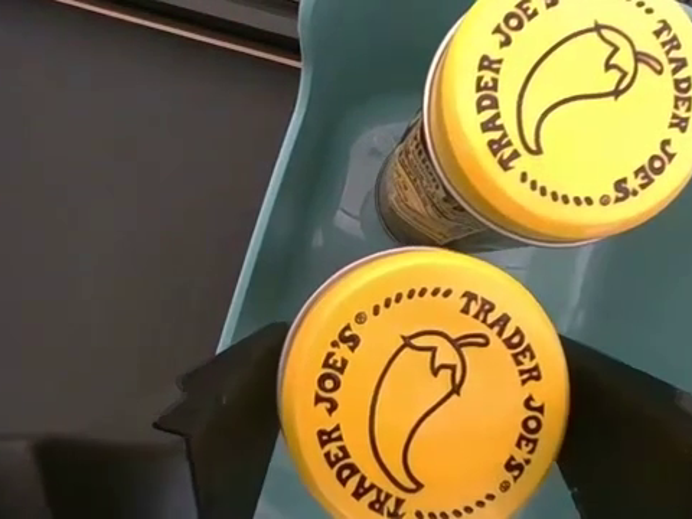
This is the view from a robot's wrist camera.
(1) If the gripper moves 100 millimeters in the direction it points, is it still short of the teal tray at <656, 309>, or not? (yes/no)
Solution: No
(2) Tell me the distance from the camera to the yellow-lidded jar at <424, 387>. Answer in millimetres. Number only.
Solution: 70
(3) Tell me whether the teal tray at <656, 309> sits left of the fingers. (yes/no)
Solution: No
